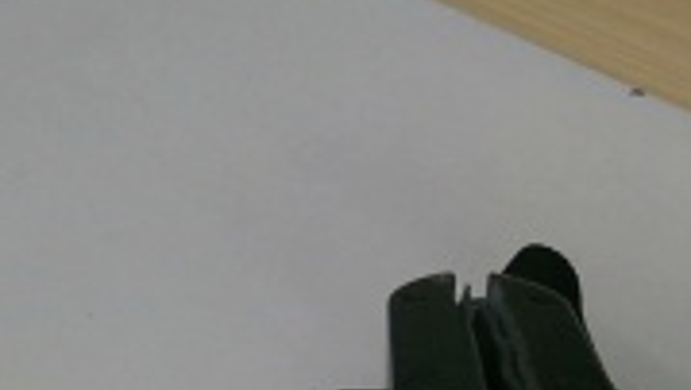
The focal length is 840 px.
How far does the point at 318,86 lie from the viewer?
243 mm

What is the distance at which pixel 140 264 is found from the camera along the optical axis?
0.204 metres

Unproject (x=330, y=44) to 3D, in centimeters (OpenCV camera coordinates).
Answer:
(-0.4, -4.4, 25.7)

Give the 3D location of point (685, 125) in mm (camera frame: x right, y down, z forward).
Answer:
(86, -17, 210)

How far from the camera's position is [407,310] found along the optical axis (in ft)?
0.334

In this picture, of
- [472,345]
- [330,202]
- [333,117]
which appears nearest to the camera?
[472,345]

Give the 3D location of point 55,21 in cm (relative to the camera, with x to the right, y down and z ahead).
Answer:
(-9.5, -5.7, 28.9)

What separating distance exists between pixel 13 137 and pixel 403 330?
0.188 metres

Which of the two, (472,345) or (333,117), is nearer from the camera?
(472,345)

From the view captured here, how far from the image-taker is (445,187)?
207mm

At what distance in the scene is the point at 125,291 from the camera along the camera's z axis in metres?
0.198

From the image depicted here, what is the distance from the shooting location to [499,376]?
0.088m

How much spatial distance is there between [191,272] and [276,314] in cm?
2.6

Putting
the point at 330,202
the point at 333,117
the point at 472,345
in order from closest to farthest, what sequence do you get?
the point at 472,345 < the point at 330,202 < the point at 333,117

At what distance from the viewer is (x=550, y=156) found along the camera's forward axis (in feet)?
0.685

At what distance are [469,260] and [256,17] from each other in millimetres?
123

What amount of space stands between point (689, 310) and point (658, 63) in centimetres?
11.6

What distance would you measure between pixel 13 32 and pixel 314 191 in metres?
0.138

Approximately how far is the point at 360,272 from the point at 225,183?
4.9 cm

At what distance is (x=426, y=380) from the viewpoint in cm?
8.2

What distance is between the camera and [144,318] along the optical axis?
191mm
